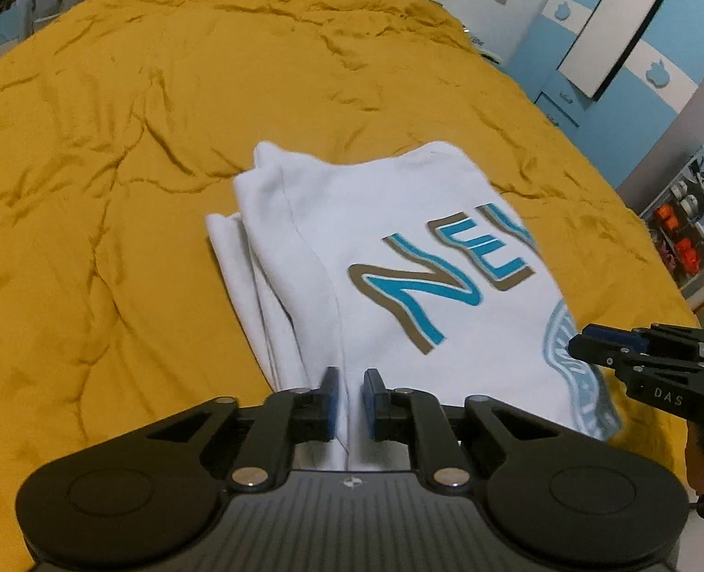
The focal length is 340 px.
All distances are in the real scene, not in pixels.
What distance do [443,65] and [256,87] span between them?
21.92 inches

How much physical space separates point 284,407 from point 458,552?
0.064m

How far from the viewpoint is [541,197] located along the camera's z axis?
42.9 cm

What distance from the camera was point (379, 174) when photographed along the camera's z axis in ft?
0.960

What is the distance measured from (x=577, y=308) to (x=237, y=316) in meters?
0.306

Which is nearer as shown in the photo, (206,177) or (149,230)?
(149,230)

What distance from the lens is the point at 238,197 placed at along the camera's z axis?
20.0cm

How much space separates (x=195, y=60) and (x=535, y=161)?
563 mm

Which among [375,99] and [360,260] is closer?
[360,260]

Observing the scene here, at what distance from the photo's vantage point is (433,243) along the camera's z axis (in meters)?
0.252

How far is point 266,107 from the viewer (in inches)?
13.97

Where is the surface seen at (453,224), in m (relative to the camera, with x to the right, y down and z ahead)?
(0.084, -0.051, 0.274)

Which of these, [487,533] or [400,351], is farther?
[400,351]

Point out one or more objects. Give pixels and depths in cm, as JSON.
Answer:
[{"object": "mustard bedspread", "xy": [119, 171], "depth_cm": 24.3}, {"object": "folded white shirt", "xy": [396, 227], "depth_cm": 25.3}]

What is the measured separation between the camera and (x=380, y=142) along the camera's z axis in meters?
0.373

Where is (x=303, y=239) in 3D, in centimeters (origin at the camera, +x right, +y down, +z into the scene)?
(-2.9, -2.8, 20.5)

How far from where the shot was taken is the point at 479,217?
11.33 inches

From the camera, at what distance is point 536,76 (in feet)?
5.413
